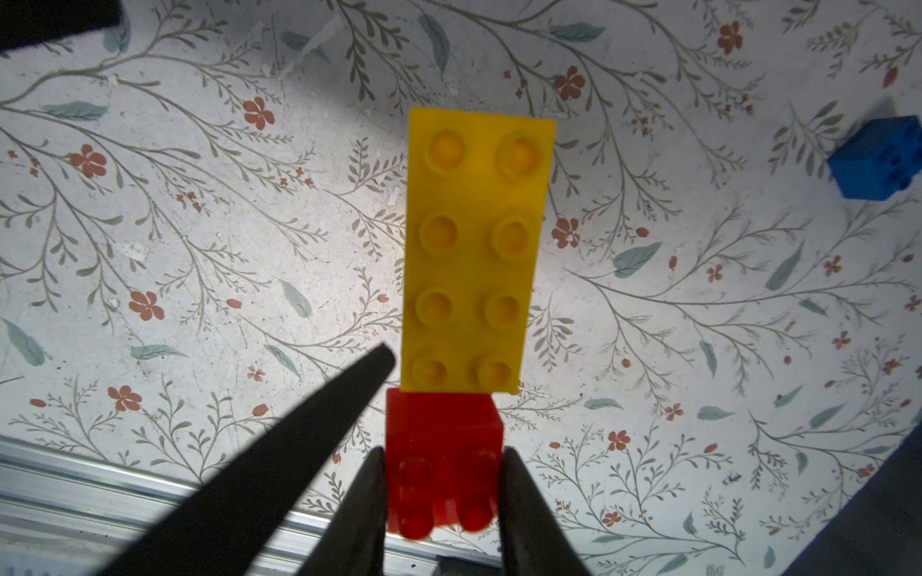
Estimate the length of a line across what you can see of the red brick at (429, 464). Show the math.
Physical span ≈ 3.0 cm
Opposite edges: (385, 463), (499, 466)
Span in pixels = √((499 − 385)² + (466 − 463)²) = 114 px
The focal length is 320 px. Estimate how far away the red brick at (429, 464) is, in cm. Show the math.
Distance = focal length × physical span / span in pixels = 320 × 3.0 / 114 = 8.4 cm
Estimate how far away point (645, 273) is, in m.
0.212
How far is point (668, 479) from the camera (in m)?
0.270
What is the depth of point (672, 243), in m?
0.208
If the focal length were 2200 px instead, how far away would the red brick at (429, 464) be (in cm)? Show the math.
Distance = focal length × physical span / span in pixels = 2200 × 3.0 / 114 = 57.9 cm
